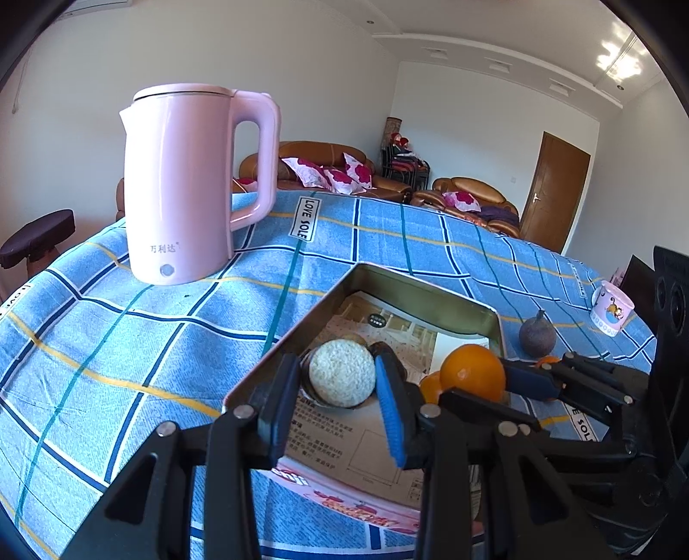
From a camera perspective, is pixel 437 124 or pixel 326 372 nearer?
pixel 326 372

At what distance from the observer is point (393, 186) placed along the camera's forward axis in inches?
127.57

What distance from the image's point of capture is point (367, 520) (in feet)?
0.317

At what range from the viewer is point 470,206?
2.916m

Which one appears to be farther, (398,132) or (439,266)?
(398,132)

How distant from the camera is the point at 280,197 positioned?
40.1 cm

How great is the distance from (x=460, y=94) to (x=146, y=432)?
480.6 centimetres

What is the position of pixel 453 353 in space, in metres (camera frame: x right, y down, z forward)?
(0.062, 0.031, 0.129)

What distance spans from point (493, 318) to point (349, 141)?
12.270ft

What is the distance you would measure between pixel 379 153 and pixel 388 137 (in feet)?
1.084

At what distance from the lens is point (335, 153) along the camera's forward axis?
2789 millimetres

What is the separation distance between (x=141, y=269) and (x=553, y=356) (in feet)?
1.468

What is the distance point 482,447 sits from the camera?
6.1 cm

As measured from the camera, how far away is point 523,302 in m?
0.338

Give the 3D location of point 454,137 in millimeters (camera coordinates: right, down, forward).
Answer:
(1872, -2492, 3333)

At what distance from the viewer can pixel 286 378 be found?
9.6 centimetres

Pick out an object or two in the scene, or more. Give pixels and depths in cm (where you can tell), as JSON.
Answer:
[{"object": "metal tin", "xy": [414, 293], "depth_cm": 25.2}, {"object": "pink kettle", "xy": [190, 185], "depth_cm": 21.9}, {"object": "mug", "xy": [612, 309]}, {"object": "orange", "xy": [473, 371], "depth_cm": 11.6}, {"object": "pale rough round fruit", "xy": [342, 373], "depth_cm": 10.8}, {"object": "purple passion fruit", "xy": [537, 336], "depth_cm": 22.2}]

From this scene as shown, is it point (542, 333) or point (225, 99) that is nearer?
point (225, 99)
